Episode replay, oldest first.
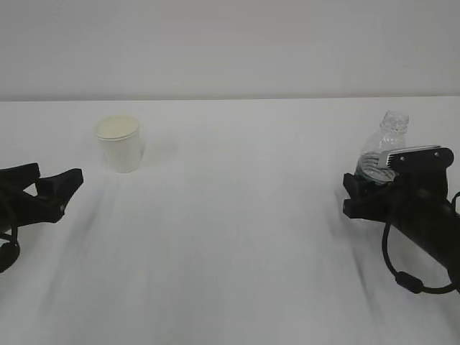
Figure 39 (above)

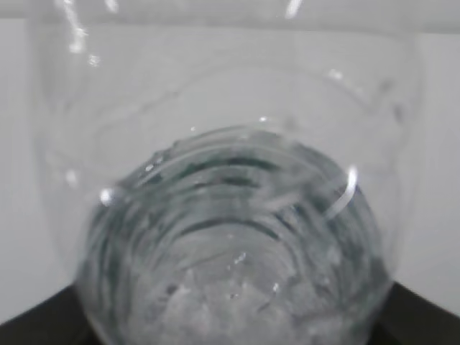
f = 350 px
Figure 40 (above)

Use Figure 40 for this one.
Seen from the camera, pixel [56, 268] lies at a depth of 173 mm.
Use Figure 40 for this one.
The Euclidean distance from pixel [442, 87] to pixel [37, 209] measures 303 mm.
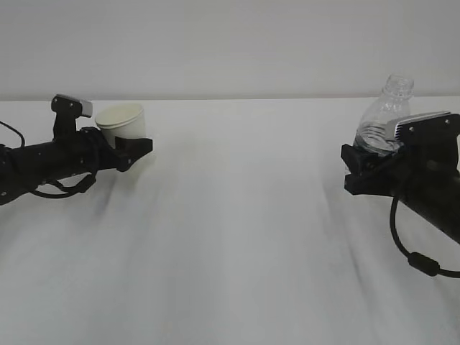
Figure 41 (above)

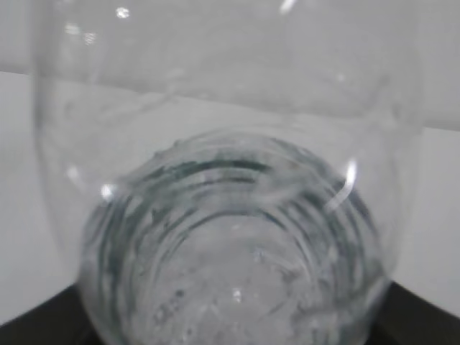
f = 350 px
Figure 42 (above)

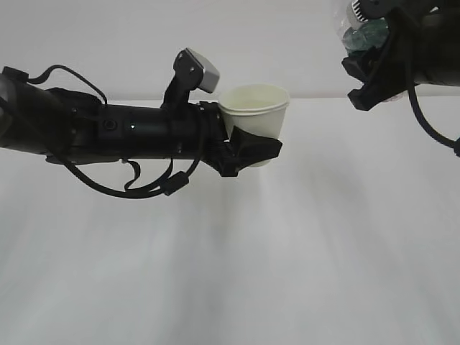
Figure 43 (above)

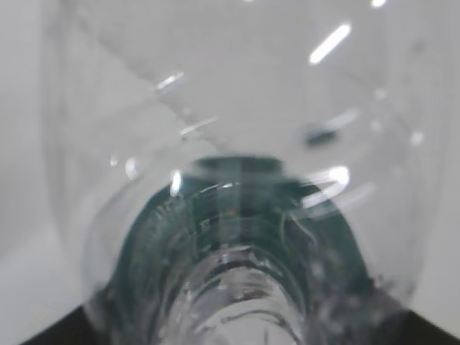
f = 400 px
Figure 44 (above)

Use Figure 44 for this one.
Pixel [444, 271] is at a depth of 467 mm.
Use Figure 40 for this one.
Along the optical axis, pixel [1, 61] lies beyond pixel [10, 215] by 144 mm.
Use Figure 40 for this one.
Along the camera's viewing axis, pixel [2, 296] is 163 mm out.
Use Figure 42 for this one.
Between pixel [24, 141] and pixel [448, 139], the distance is 434 mm.
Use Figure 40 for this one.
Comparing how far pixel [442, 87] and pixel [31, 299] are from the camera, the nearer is pixel [31, 299].
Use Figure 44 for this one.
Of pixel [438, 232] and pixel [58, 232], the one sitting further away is pixel [438, 232].
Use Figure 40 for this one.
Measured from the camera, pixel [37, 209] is 203 mm away.
